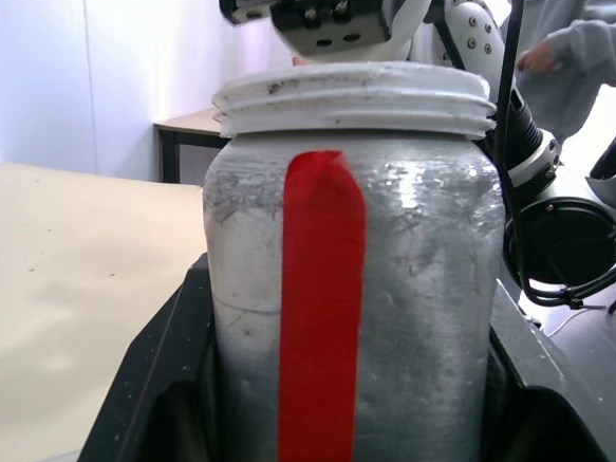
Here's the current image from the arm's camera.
Tell me which of the spot at 5,349 and the spot at 290,18 sits nearer to the lens.
Answer: The spot at 290,18 is closer to the camera.
What depth would a depth sensor at the camera report for the spot at 466,51, in centimetres? A rough figure will do.
Answer: Close to 27 cm.
the depth at the spot at 238,195, in centimetres? A rough figure will do.
Answer: The camera is 6 cm from the spot at 238,195.
need distance the spot at 93,53 to the spot at 5,349
Answer in centimetres. A rough figure will do.
Answer: approx 75 cm
Need to know the nearer one: the spot at 523,215 or the spot at 93,53.
Answer: Should be the spot at 523,215.
